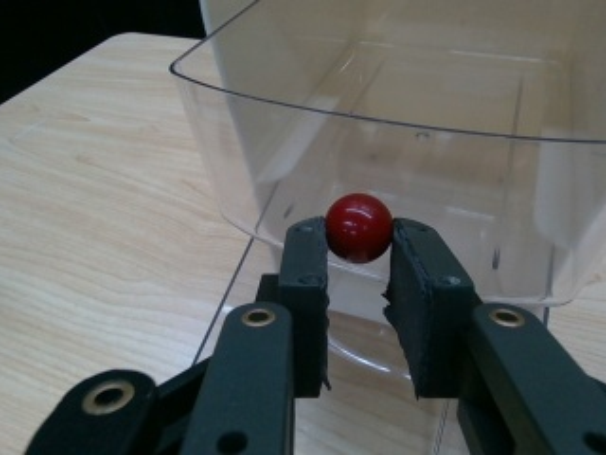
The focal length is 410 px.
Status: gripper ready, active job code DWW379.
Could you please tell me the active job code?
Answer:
DWW379
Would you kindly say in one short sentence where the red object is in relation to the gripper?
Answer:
The red object is held between the tips of the gripper's two fingers.
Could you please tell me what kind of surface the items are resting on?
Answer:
A light wood-grain tabletop
Under 20 centimetres from the camera, the red knob at (x=358, y=226)? (yes/no)
Answer:
yes
What's the additional depth of the spot at (x=194, y=258) compared with the spot at (x=105, y=421) (centimetres)?
Answer:
23.3
What is the depth value of the spot at (x=419, y=253) (centimetres)?
Answer:
8.6
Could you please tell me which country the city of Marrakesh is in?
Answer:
Morocco
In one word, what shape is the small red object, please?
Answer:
Round
